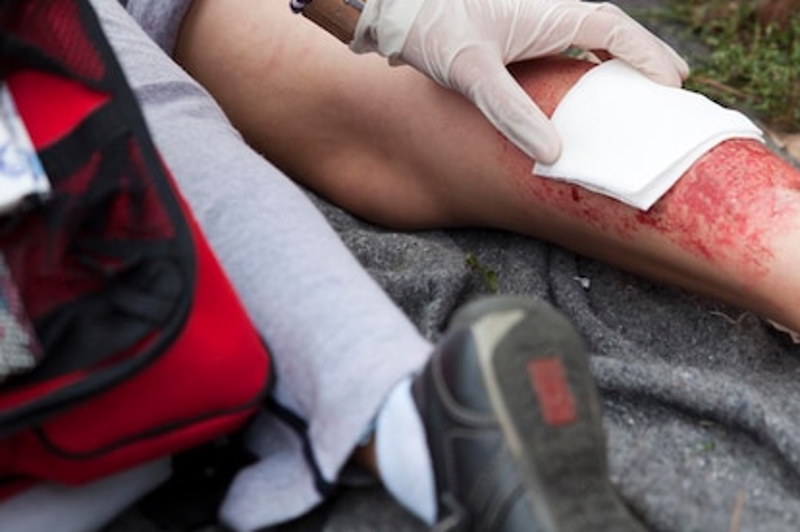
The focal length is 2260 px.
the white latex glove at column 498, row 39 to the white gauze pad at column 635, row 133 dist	0.093 metres
